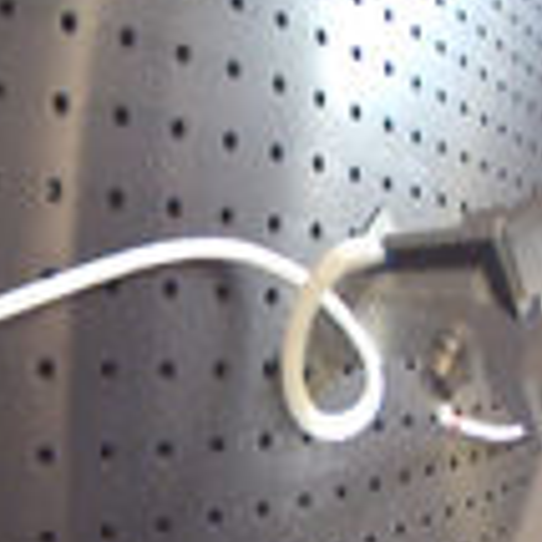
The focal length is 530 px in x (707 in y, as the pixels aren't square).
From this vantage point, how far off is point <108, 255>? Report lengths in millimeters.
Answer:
193
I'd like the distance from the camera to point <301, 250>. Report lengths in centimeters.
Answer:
24.5
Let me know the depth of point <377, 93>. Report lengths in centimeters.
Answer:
27.5
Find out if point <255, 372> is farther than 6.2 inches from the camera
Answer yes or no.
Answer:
yes
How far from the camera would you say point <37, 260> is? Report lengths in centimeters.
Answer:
17.7
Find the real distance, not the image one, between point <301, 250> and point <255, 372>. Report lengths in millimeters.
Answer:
47
